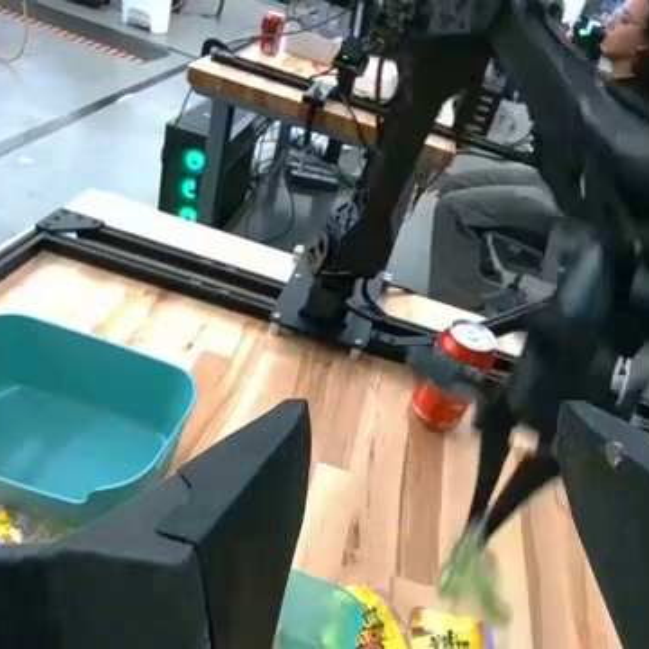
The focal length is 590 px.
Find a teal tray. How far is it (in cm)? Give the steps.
Position in the image: (36, 415)
Edge pixels: (2, 502), (60, 327)
Span in the image = √((60 − 2)² + (502 − 327)²) = 184 px
True span ≈ 15.9 cm
Depth = focal length × true span / span in the image = 590 × 15.9 / 184 = 51.0 cm
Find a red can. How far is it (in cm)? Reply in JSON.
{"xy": [466, 341], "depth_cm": 62.4}
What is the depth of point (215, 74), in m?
1.625
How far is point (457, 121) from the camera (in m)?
1.914
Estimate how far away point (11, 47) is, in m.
3.702
